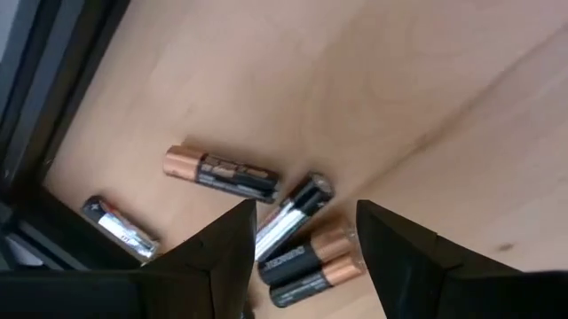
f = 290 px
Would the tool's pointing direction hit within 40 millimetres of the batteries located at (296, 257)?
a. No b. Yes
b
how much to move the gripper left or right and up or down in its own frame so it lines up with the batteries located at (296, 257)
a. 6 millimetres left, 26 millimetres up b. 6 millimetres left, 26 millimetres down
b
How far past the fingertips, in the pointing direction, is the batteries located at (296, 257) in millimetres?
7 millimetres
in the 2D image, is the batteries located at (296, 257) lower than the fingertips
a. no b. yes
b
